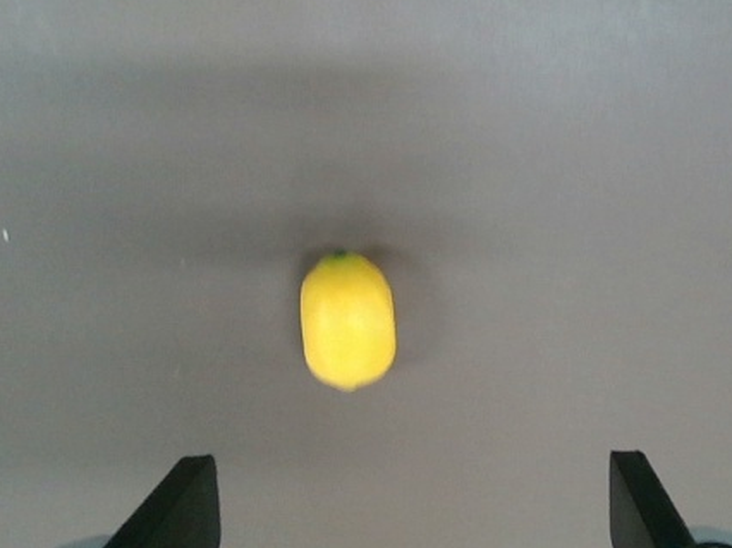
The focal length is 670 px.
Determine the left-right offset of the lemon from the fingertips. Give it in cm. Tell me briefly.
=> 5.4 cm left.
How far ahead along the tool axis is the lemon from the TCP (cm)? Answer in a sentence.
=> I'd say 24.2 cm.
